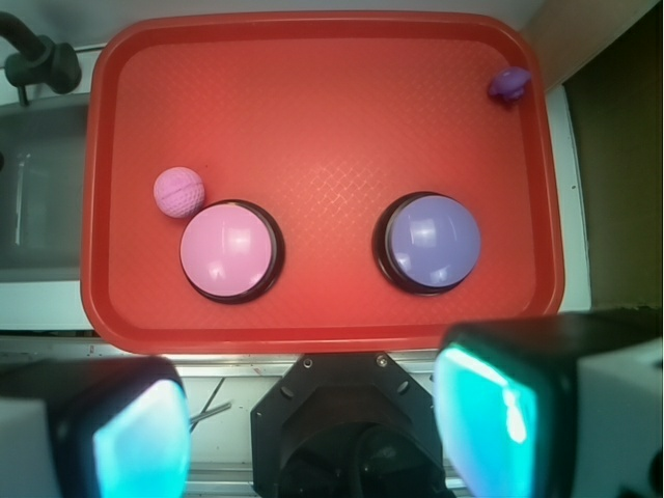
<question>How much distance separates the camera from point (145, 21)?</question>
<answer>29.9cm, roughly.</answer>
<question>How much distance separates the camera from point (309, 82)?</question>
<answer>30.7cm, roughly.</answer>
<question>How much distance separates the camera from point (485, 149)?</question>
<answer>30.3cm, roughly.</answer>
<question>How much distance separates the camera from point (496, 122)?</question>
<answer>30.5cm, roughly.</answer>
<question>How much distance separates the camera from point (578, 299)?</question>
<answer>29.9cm, roughly.</answer>
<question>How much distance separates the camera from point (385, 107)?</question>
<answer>30.5cm, roughly.</answer>
